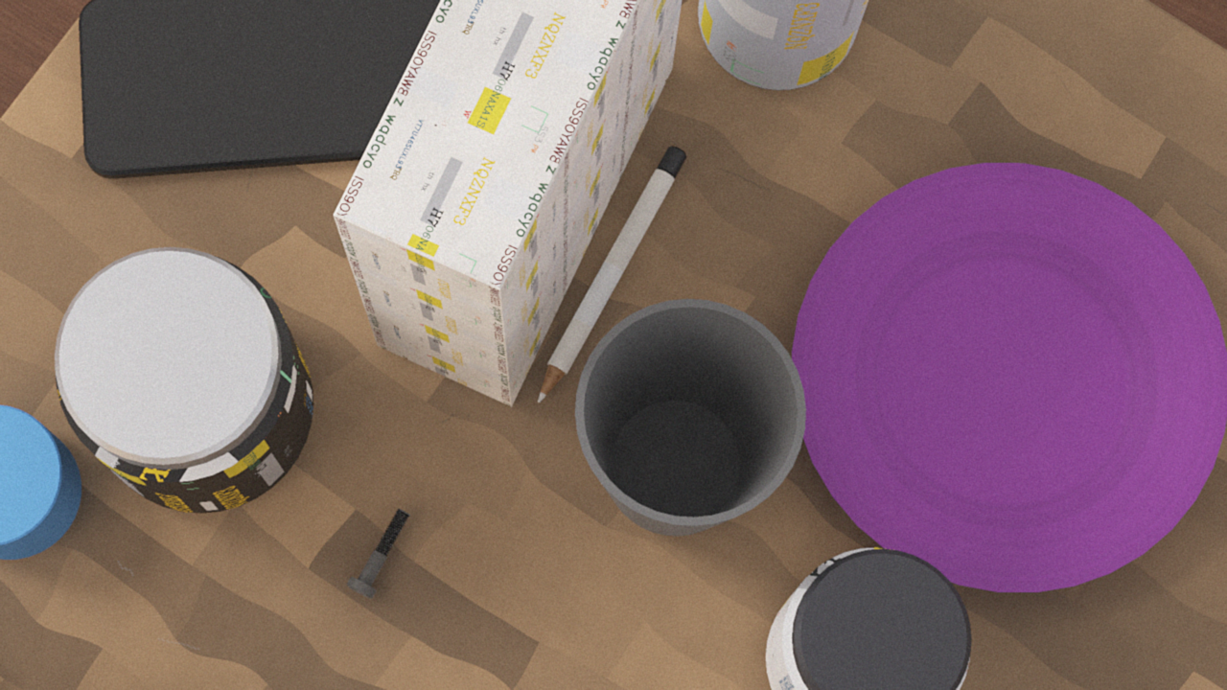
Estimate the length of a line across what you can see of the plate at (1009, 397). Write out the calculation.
True size ≈ 17.2 cm
Edges: (1009, 163), (1009, 591)
Size in pixels = 591 - 163 = 428 px
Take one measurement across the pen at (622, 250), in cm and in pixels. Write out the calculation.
True size ≈ 11.8 cm
Edges: (538, 402), (679, 149)
Size in pixels = sqrt((679 - 538)^2 + (402 - 149)^2) = 290 px
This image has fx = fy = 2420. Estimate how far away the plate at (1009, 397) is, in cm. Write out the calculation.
Depth = focal length * true size / size in pixels = 2420 * 17.2 / 428 = 97.3 cm
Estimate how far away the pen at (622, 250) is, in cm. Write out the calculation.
Depth = focal length * true size / size in pixels = 2420 * 11.8 / 290 = 98.5 cm
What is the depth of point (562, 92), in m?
0.786
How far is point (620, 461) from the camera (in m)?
0.956
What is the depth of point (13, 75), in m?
1.630
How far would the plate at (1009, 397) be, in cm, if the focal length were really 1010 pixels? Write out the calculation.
Depth = focal length * true size / size in pixels = 1010 * 17.2 / 428 = 40.6 cm
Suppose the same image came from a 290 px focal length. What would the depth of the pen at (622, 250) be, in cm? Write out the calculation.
Depth = focal length * true size / size in pixels = 290 * 11.8 / 290 = 11.8 cm
